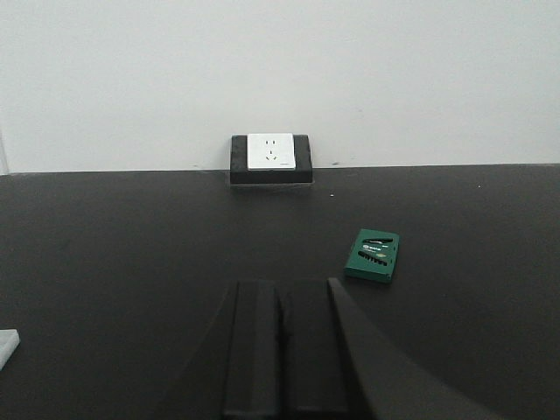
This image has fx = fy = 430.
How far does the camera sit from the green box at pixel (x=374, y=256)?
(A) 0.50 metres
(B) 0.25 metres
Answer: A
Is the distance from the camera to the wall socket block at pixel (x=269, y=156) greater than the distance to the point at (x=46, y=288)?
(A) Yes
(B) No
Answer: A
Please verify whether the lens is less than 2 metres from the point at (x=206, y=128).
(A) Yes
(B) No
Answer: A
Which is closer to where the photo was taken from, the point at (x=89, y=40) or the point at (x=157, y=327)?
(A) the point at (x=157, y=327)
(B) the point at (x=89, y=40)
Answer: A
Please report the distance between the lens and the point at (x=325, y=383).
(A) 0.17 metres
(B) 0.04 metres
(C) 0.35 metres
(D) 0.08 metres
Answer: D
